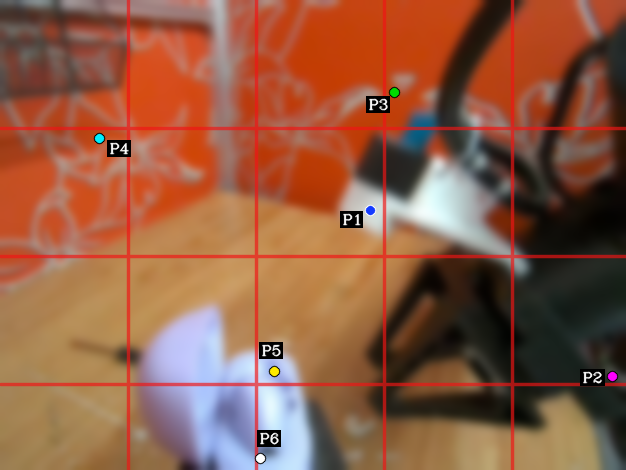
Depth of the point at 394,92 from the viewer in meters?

0.692 meters

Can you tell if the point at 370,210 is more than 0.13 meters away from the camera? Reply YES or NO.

YES

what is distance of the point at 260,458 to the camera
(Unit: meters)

0.066 meters

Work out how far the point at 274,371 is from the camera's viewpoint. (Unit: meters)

0.082 meters

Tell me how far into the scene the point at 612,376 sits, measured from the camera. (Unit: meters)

0.398 meters

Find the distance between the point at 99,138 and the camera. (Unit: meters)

0.586 meters

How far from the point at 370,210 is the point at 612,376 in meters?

0.366 meters

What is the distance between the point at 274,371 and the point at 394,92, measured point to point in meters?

0.695 meters

